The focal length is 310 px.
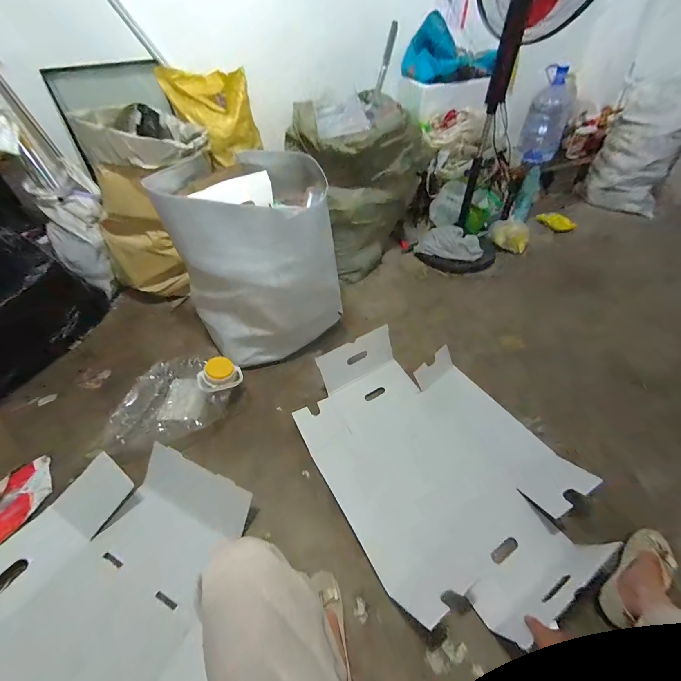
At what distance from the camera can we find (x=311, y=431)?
91.8cm

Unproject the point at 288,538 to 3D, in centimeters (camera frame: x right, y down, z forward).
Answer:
(-13.0, 49.5, 76.8)

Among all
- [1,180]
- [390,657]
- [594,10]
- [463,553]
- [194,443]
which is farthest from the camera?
[594,10]

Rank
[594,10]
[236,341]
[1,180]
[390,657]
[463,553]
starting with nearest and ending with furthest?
[390,657] → [463,553] → [236,341] → [1,180] → [594,10]

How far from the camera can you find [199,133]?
1244mm

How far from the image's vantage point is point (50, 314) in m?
1.283

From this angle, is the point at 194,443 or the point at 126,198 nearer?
the point at 194,443

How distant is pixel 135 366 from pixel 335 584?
1366 millimetres

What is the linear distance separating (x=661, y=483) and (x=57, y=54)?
267.4cm

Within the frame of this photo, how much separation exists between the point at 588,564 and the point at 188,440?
41.47 inches

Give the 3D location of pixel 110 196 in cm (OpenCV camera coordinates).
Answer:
(-83.9, -52.4, 112.0)

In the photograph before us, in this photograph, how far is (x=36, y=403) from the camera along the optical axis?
1120 mm

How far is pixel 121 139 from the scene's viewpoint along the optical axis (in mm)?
1005

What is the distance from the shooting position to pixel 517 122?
1852 millimetres

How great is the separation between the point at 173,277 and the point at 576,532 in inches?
64.31

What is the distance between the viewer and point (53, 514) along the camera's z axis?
0.778 meters

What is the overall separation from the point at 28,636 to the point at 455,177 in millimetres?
2031

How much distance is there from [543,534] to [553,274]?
5.525 feet

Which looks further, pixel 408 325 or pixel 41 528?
pixel 408 325

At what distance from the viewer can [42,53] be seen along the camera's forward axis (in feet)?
4.219

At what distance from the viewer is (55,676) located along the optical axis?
25.07 inches

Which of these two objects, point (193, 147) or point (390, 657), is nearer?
point (390, 657)

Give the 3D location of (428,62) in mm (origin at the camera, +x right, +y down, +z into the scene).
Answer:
(418, -1312, 1449)
